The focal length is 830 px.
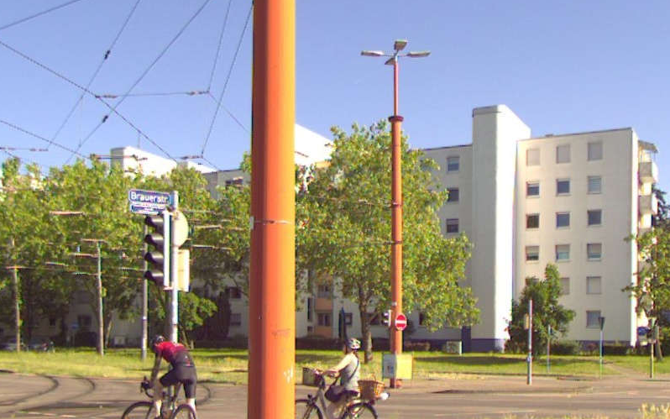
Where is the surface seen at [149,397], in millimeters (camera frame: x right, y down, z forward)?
(-2726, 2632, 11834)

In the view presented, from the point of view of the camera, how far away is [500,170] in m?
72.5

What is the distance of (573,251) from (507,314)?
48.3 feet

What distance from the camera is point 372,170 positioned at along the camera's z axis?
6048 cm

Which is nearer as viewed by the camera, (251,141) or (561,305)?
(251,141)

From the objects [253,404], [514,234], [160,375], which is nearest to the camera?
[253,404]

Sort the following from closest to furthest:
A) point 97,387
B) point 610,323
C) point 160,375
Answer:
1. point 160,375
2. point 97,387
3. point 610,323

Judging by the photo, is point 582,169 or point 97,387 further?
point 582,169

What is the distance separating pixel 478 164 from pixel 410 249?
2115cm

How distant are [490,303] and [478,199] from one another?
28.7 ft

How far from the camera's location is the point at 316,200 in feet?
197

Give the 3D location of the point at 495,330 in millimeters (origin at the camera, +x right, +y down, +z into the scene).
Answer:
(13723, 9916, 70066)

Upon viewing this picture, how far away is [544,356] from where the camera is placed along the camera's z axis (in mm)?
58449

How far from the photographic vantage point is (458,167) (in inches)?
3064

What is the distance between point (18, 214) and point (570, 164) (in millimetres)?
45396

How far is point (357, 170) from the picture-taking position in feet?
183

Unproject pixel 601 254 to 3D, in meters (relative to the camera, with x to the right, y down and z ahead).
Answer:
(22.66, 3.70, 70.97)

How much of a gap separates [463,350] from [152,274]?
53.1 meters

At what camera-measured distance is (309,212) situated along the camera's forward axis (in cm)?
5461

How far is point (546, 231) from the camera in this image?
2886 inches

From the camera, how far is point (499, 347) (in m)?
68.7

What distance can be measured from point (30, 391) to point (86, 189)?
32.4 meters
